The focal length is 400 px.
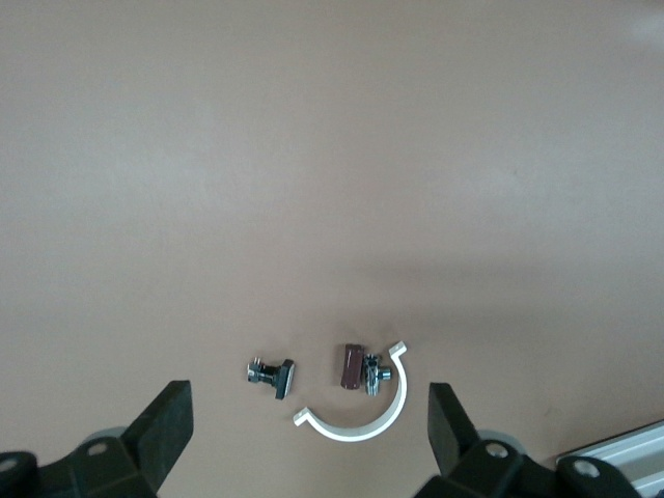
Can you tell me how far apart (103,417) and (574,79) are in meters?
0.855

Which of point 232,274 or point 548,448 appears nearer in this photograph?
point 232,274

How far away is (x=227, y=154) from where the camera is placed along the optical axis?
562 mm

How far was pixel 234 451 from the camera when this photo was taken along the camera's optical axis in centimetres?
60.8

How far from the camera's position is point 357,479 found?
2.059 ft

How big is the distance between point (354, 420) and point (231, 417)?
0.610ft

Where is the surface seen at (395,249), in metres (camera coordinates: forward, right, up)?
(0.595, 0.089, 0.006)

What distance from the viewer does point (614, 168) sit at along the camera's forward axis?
605 mm

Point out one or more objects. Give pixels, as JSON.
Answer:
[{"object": "band", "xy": [367, 432]}]

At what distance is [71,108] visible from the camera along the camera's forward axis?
0.540 metres

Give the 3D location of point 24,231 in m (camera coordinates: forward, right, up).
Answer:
(0.553, -0.431, 0.030)

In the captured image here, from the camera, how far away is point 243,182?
56.8cm

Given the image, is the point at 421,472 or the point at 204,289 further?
the point at 421,472

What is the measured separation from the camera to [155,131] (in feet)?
1.810

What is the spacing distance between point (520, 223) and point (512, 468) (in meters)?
0.567

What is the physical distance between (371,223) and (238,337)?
25.8cm

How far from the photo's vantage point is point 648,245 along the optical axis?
0.623 m

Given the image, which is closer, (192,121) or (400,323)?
(192,121)
